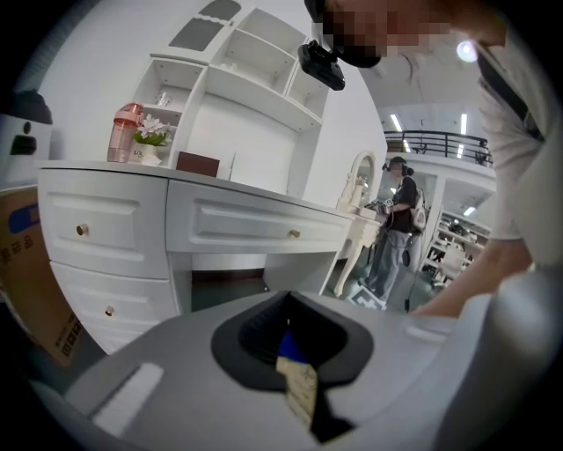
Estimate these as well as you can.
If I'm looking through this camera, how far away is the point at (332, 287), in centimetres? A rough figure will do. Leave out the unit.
124

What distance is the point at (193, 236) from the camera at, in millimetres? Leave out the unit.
240

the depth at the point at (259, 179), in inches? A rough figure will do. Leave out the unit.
33

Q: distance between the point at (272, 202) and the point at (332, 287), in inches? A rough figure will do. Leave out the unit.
50

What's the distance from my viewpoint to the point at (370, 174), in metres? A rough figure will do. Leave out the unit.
1.59

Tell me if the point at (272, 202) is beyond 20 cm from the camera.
yes

